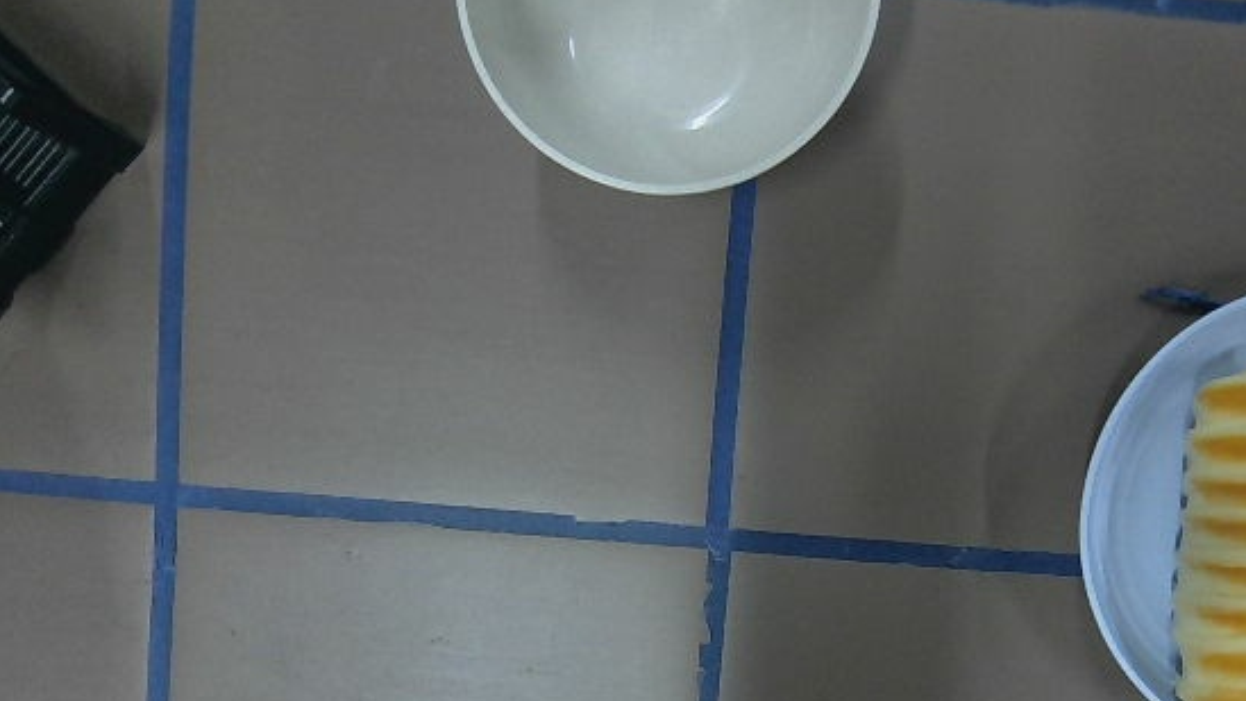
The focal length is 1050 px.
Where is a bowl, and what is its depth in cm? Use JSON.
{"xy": [659, 71], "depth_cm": 43.5}
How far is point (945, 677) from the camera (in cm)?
46.4
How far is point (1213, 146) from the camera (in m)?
0.446
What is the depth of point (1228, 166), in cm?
44.6
